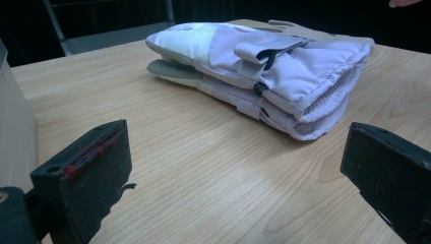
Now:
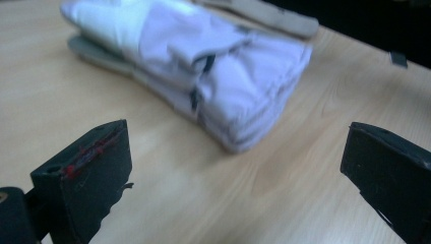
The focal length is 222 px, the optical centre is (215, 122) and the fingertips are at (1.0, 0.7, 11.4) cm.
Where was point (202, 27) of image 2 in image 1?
[263, 37]
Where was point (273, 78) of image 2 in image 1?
[333, 66]
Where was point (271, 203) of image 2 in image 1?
[343, 189]
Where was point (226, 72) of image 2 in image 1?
[287, 66]
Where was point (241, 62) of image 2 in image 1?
[300, 58]
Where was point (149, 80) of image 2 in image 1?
[215, 87]
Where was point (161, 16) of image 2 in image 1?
[226, 32]
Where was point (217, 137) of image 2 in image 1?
[279, 128]
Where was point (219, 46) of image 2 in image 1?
[279, 46]
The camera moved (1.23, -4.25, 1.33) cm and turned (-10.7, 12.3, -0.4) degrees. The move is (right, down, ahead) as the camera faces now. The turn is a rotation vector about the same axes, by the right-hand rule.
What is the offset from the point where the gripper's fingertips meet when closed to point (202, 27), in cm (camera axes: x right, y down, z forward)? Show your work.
In image 1: (263, 37)
Lens distortion: small
Corrected for the turn = (263, 37) rotated by (10.7, -12.3, 0.4) degrees = (217, -12)
Disparity in y = -12 − 27 = -39 px
Pixels from centre = -12 − 122 = -134 px
Depth = (focal length × move down − pixels from centre × move ahead) / disparity = (222 × (-4.25) − (-134) × 1.33) / (-39) = (-943.5 − (-178.22)) / (-39) = -765.28 / (-39) = 19.6 cm
Right of the camera = (x − centre x) × depth / focal length = (202 − 215) × 19.6 / 222 = -1.1 cm
Down from the camera = (y − centre y) × depth / focal length = (27 − 122) × 19.6 / 222 = -8.4 cm
From the fingertips = (right, down, depth) − fingertips = (-1.1, -8.4, 19.6) − (1.0, 0.7, 11.4) = (-2.1, -9.1, 8.2) cm
If I closed now, would that point be between the fingertips? no
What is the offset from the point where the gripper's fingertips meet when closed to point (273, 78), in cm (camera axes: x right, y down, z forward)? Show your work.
In image 1: (333, 66)
Lens distortion: small
Corrected for the turn = (333, 66) rotated by (10.7, -12.3, 0.4) degrees = (283, 27)
Disparity in y = 27 − 78 = -51 px
Pixels from centre = 27 − 122 = -95 px
Depth = (focal length × move down − pixels from centre × move ahead) / disparity = (222 × (-4.25) − (-95) × 1.33) / (-51) = (-943.5 − (-126.35)) / (-51) = -817.15 / (-51) = 16.0 cm
Right of the camera = (x − centre x) × depth / focal length = (273 − 215) × 16.0 / 222 = 4.2 cm
Down from the camera = (y − centre y) × depth / focal length = (78 − 122) × 16.0 / 222 = -3.2 cm
From the fingertips = (right, down, depth) − fingertips = (4.2, -3.2, 16.0) − (1.0, 0.7, 11.4) = (3.2, -3.9, 4.6) cm
If I closed now, would that point be between the fingertips? no
